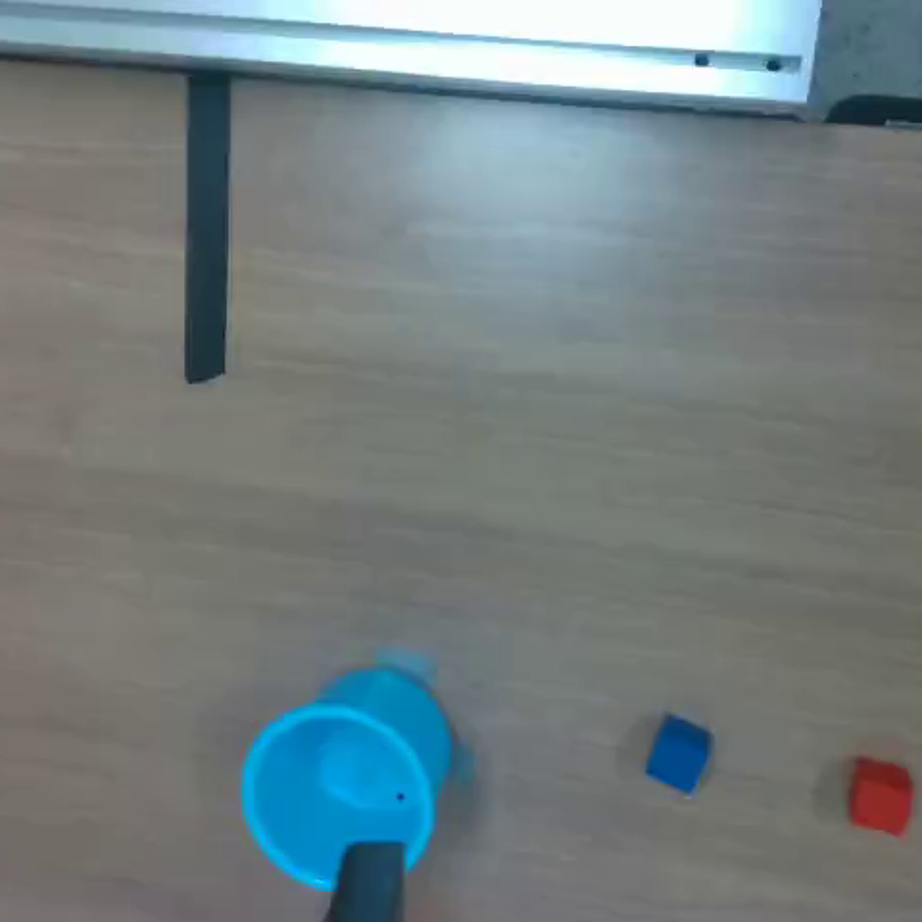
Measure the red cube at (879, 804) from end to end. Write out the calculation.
True size: about 3.3 cm
Edge pixels: (874, 828), (889, 762)
Size in the image = sqrt((889 - 874)^2 + (828 - 762)^2) = 68 px
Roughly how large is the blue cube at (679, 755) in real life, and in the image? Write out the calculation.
True size: about 3.4 cm
Edge pixels: (666, 785), (693, 725)
Size in the image = sqrt((693 - 666)^2 + (785 - 725)^2) = 66 px
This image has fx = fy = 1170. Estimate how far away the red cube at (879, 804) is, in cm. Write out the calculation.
Distance = focal length * true size / size in the image = 1170 * 3.3 / 68 = 56.8 cm
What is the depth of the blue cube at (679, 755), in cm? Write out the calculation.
Distance = focal length * true size / size in the image = 1170 * 3.4 / 66 = 60.3 cm
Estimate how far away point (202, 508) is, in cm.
64.6
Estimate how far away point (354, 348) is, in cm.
61.0
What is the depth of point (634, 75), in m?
0.50
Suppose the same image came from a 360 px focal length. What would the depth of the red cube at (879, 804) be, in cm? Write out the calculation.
Distance = focal length * true size / size in the image = 360 * 3.3 / 68 = 17.5 cm
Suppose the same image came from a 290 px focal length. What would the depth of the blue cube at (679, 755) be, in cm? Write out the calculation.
Distance = focal length * true size / size in the image = 290 * 3.4 / 66 = 14.9 cm
